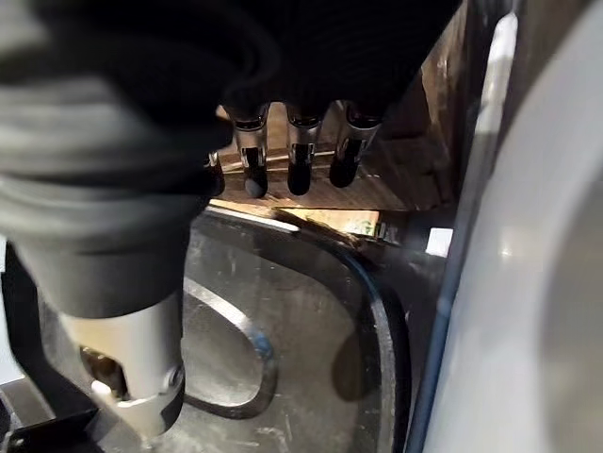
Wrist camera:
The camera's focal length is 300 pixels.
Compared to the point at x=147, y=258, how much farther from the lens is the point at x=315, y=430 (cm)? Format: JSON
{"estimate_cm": 9.9}
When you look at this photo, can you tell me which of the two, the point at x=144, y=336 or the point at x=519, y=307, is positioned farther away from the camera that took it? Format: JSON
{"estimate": "point at x=519, y=307"}
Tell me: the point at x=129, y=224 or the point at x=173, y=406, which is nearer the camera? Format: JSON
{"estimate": "point at x=129, y=224"}
